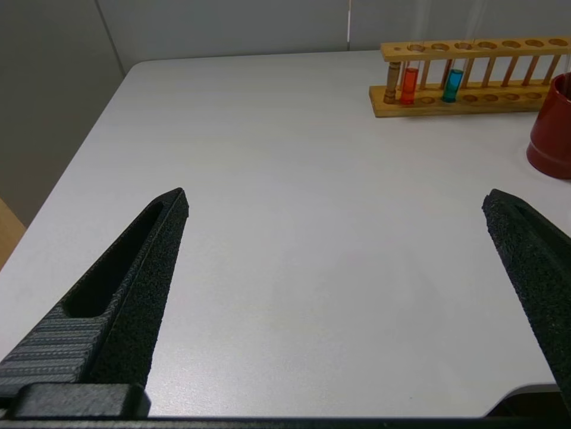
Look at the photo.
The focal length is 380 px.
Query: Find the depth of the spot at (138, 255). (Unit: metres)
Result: 0.093
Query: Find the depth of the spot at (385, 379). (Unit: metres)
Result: 0.278
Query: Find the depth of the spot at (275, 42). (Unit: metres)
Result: 0.672
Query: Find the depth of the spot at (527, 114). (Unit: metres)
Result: 0.488
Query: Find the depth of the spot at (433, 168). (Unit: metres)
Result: 0.428
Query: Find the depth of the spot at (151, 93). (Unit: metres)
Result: 0.590
